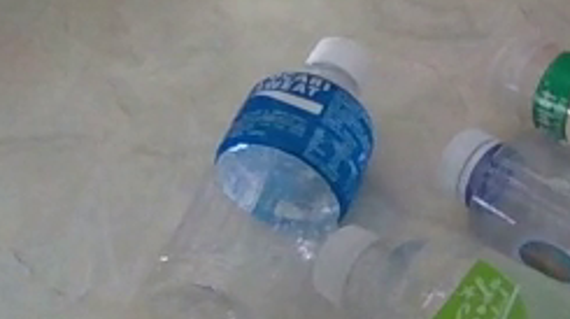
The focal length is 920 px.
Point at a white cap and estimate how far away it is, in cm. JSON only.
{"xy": [350, 243], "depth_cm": 36.1}
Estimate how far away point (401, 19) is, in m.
0.521
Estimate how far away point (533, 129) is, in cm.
40.6
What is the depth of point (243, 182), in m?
0.403
